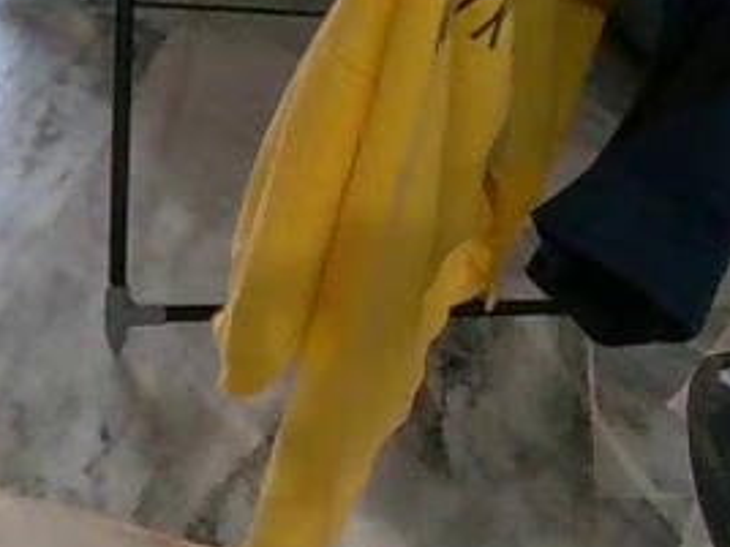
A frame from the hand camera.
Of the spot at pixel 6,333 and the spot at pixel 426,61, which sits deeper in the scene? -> the spot at pixel 6,333
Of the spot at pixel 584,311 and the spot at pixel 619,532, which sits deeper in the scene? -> the spot at pixel 619,532
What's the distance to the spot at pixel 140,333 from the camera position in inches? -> 43.8 inches
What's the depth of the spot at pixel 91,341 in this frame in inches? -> 42.9 inches
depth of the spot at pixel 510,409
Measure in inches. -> 45.4 inches
